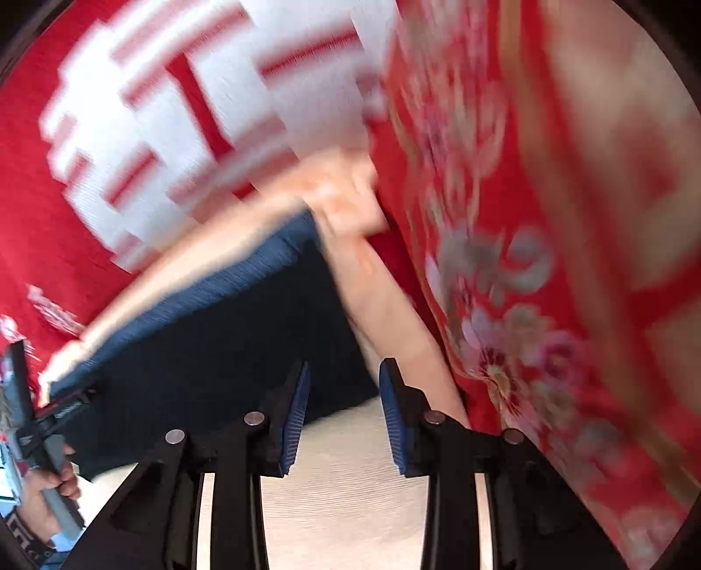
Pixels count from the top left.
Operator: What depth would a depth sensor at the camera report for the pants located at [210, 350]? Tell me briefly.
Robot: Close to 23.4 cm.
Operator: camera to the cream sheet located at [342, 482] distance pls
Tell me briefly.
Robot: The camera is 16.7 cm from the cream sheet located at [342, 482].
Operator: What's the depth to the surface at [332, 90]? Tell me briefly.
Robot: It's roughly 15.4 cm from the lens.
